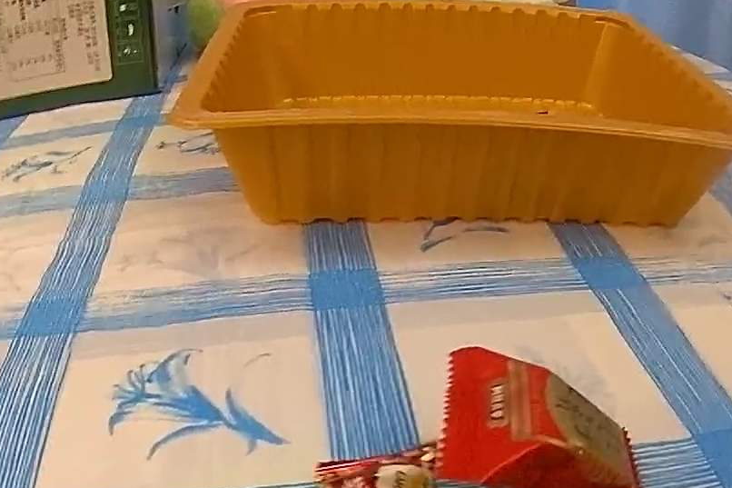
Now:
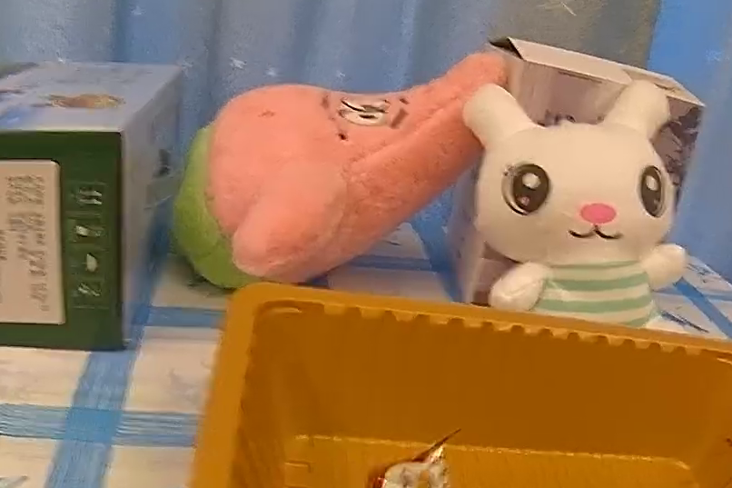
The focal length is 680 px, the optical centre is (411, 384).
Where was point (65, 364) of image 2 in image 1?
[115, 104]
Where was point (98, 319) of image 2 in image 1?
[138, 71]
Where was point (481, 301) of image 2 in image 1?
hidden
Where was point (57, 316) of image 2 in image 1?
[107, 74]
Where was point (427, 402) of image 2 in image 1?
[374, 66]
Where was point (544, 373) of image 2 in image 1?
[457, 36]
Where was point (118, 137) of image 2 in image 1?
out of view
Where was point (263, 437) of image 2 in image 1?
[254, 77]
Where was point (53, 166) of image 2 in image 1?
out of view
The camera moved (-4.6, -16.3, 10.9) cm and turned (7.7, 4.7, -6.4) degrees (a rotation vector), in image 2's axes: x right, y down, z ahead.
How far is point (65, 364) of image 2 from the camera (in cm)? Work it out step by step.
Match in image 1: (115, 104)
Lens distortion: too large to triangulate
Depth ≈ 34.0 cm
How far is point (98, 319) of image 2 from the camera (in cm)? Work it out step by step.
Match in image 1: (138, 71)
Lens distortion: too large to triangulate
Depth ≈ 34.6 cm
